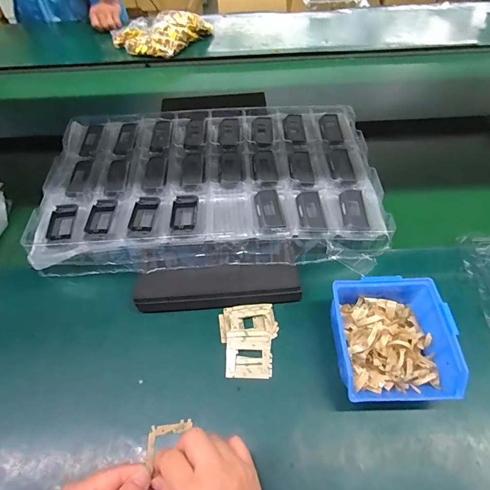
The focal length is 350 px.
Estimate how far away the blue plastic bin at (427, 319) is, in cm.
41.5
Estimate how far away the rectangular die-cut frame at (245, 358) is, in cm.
43.9
